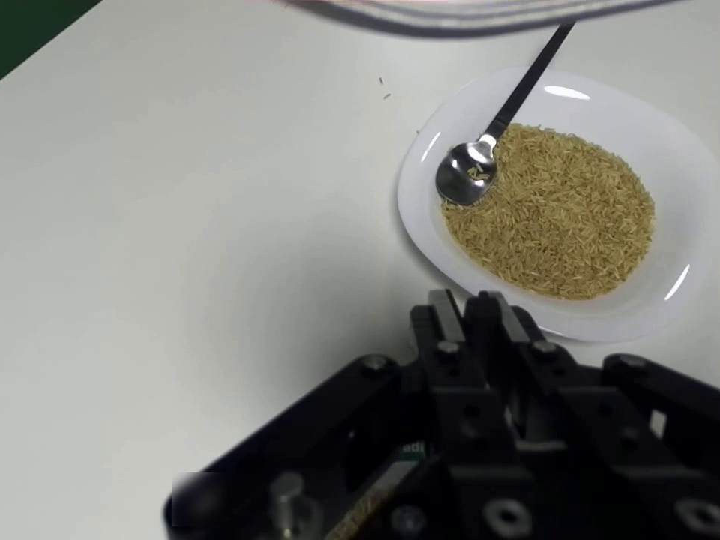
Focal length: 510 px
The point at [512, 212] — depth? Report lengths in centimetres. 37 centimetres
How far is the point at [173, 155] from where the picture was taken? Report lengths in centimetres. 41 centimetres
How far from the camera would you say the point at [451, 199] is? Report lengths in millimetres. 369 millimetres
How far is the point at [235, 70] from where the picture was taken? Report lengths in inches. 18 inches
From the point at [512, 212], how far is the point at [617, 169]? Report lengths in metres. 0.09 metres
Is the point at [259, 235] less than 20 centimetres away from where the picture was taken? No
